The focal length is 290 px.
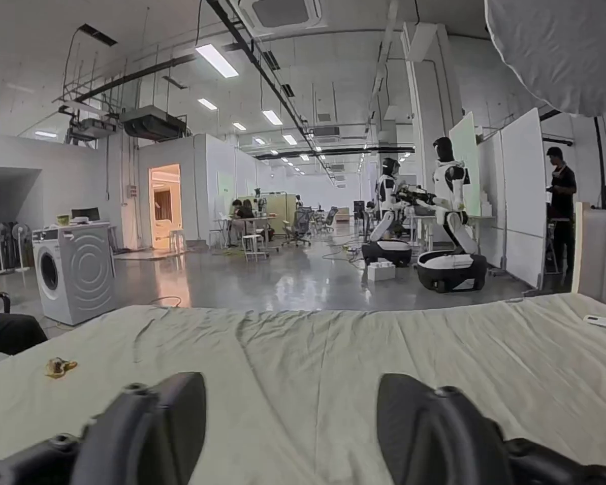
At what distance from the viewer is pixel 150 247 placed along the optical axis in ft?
22.738

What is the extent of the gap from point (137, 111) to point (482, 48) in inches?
337.22

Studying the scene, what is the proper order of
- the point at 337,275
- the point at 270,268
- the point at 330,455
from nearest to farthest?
the point at 330,455
the point at 337,275
the point at 270,268

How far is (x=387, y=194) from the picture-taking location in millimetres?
3794

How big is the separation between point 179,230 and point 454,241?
6.022m

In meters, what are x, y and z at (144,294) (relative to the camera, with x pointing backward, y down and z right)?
(-3.244, 0.654, -1.996)

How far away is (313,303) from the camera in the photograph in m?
2.744

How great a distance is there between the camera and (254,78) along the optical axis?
251.07 inches

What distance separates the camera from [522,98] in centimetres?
554.5

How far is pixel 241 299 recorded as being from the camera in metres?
3.027

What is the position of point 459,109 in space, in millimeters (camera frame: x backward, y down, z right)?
(-5382, -2926, 3460)

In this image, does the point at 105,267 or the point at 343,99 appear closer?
the point at 105,267

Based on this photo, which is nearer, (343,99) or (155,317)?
(155,317)

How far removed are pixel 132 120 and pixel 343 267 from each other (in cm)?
596.8

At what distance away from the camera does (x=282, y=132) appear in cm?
777.2

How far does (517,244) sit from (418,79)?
4515 mm

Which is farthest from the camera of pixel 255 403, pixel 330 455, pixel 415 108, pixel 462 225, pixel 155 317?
pixel 415 108

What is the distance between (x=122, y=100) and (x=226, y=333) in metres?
7.894

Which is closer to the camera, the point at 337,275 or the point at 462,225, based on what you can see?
the point at 462,225

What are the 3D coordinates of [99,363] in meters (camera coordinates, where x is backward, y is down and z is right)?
(-0.585, 0.315, -0.528)

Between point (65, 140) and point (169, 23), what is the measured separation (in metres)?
4.219

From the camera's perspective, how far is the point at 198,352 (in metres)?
0.698

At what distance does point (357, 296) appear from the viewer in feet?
9.383
